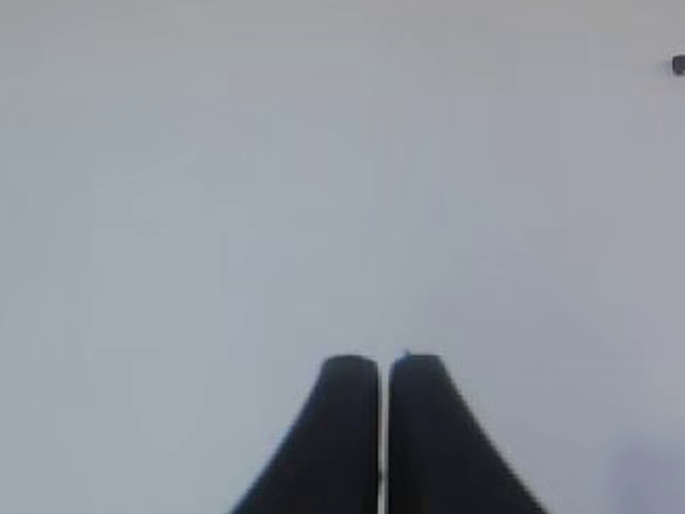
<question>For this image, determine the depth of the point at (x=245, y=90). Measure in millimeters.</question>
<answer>The z-distance from the camera to the point at (x=245, y=90) is 436mm.</answer>
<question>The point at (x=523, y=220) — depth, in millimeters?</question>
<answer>The point at (x=523, y=220) appears at a camera distance of 401mm.</answer>
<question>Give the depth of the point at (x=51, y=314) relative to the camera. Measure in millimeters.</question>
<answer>Looking through the camera, the point at (x=51, y=314) is about 379mm away.</answer>
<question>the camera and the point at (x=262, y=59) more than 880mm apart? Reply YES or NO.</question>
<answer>NO</answer>
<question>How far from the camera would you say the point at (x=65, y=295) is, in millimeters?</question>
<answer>Looking through the camera, the point at (x=65, y=295) is about 383mm away.</answer>
